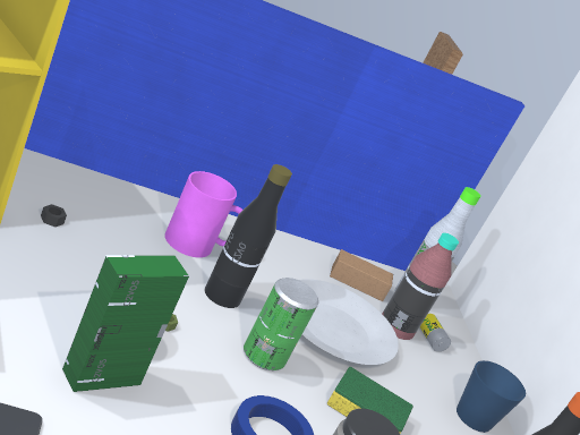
Input: In terms of distance from the camera, by what margin does the surface at (x=374, y=201) exceed the surface at (x=189, y=321)? Report lengths in feet.
Output: Around 1.7 feet deeper.
Input: In terms of distance from the camera, by what margin does the surface at (x=455, y=299) exceed the surface at (x=351, y=374)? Report lengths in feet.
Output: Around 1.3 feet deeper.
Input: Tell me how far into the scene the mug located at (x=201, y=214) sits, measured from the camera. Report lengths in feet.
Output: Around 4.5 feet.
Input: In this picture, how far from the camera is the surface at (x=414, y=314)? Report lengths in feet.
Output: The depth is 4.7 feet.
Input: what depth is the surface at (x=233, y=326) at
Report lengths in feet.
Output: Around 4.2 feet.
Input: The surface at (x=369, y=348) — depth? Report lengths in feet.
Output: That's 4.6 feet.
